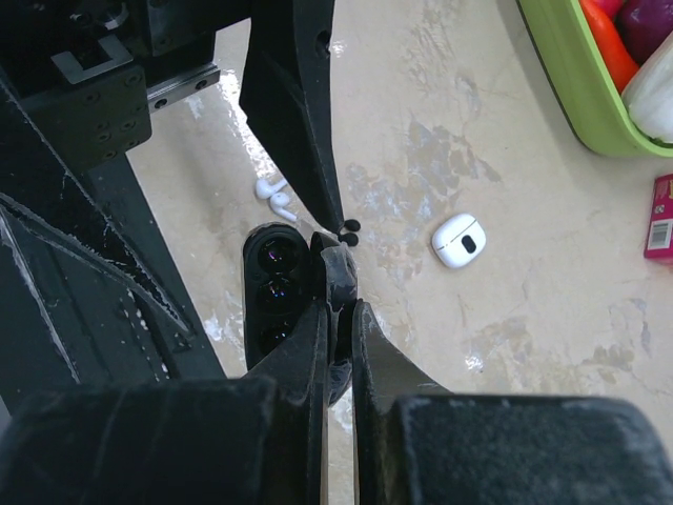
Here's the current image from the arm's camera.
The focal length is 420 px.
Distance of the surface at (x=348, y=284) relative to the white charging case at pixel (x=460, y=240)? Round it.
About 0.29 meters.
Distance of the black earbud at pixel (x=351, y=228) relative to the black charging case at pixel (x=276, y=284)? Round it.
About 0.25 meters.
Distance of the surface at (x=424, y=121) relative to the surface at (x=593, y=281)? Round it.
About 0.27 meters.
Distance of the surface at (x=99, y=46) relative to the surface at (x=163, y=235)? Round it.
About 0.24 meters.
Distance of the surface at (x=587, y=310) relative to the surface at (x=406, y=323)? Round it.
About 0.22 meters.
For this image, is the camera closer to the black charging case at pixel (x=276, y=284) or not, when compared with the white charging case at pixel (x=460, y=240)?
Yes.
